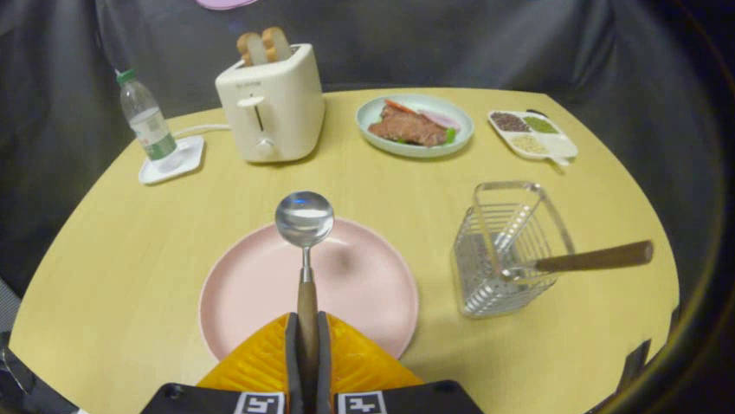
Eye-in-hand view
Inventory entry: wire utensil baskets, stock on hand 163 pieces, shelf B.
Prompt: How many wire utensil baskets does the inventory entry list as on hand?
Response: The entry lists 163 pieces on hand.

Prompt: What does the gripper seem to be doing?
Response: It is holding a spoon over a pink plate, perhaps to move it or set it down.

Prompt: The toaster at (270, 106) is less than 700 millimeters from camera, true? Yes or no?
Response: yes

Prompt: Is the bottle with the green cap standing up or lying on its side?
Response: The bottle is standing up.

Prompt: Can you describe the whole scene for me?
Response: A gripper holds a wooden-handled spoon above a pink plate on a light yellow table. Around it are a cream toaster with bread in it, a bottle on a small white tray, a dish of what looks like meat, a divided dish of seasonings and a wire basket with a wooden-handled utensil in it. Dark fabric hangs behind the table.

